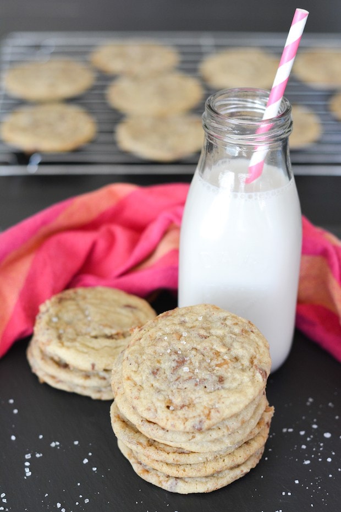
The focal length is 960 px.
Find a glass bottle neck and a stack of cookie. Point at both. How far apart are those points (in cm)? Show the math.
Glass bottle neck: pixel (245, 140), depth ≈ 48.9 cm
Stack of cookie: pixel (193, 398), depth ≈ 45.1 cm
Difference in the image plane ≈ 12.8 cm
Depth difference = 48.9 − 45.1 = 3.8 cm
Straight-line distance = √(difference in the image plane² + depth difference²) = √(12.8² + 3.8²) = 13.4 cm
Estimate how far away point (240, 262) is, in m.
0.516
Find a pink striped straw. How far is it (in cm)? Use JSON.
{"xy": [278, 86], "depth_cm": 47.7}
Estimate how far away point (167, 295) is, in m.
0.619
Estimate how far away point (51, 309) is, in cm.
55.3
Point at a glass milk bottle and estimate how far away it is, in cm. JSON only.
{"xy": [245, 218], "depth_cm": 50.4}
